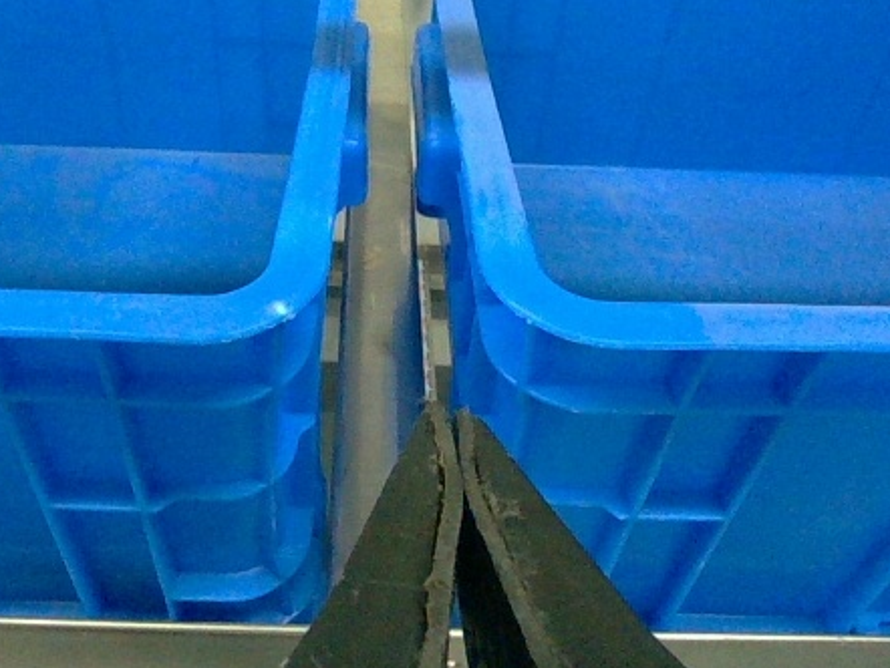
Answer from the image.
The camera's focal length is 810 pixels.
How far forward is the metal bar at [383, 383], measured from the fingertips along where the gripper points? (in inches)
8.4
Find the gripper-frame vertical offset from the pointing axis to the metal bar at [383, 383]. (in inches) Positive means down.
6.4
